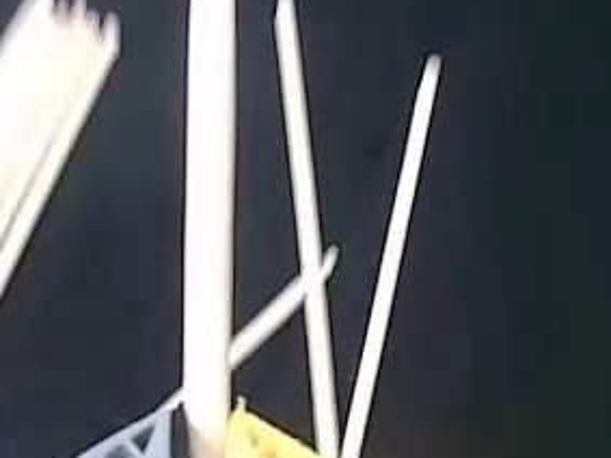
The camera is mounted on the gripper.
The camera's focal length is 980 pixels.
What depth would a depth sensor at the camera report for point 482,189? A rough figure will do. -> 37 centimetres, roughly.
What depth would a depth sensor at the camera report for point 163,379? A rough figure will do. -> That's 33 centimetres.
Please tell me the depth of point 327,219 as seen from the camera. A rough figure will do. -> The camera is 35 centimetres from point 327,219.
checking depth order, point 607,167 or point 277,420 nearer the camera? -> That would be point 277,420.
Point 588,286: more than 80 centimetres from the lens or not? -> Nope.
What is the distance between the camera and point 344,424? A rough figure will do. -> Looks like 33 centimetres.
